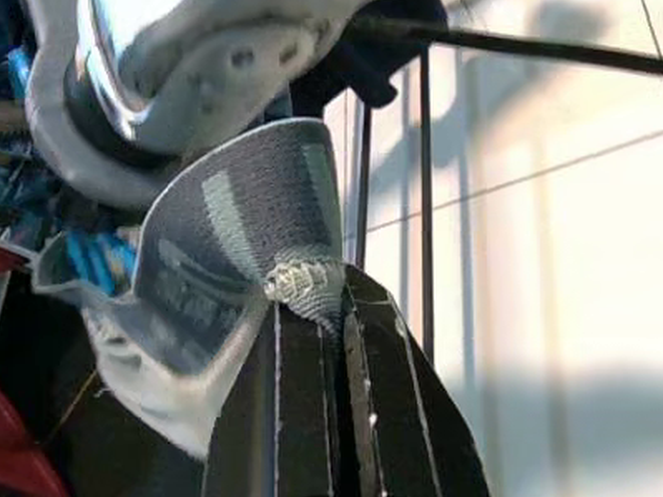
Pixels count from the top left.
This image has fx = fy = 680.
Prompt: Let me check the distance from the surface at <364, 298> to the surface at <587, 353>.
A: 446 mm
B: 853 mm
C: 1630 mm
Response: B

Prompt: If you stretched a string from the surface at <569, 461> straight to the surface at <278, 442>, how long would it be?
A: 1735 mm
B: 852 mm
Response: B

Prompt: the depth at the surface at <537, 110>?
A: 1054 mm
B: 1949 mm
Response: A

